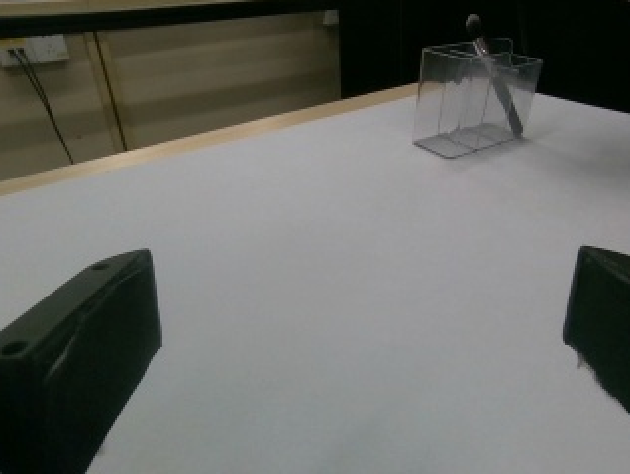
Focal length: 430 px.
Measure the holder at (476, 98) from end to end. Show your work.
Actual span ≈ 12.2 cm
Edges: (470, 150), (484, 40)
Span in the image = sqrt((484 - 470)^2 + (150 - 40)^2) = 111 px
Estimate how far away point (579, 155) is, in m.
0.456
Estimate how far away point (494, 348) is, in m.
0.235
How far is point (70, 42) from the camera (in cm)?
125.9
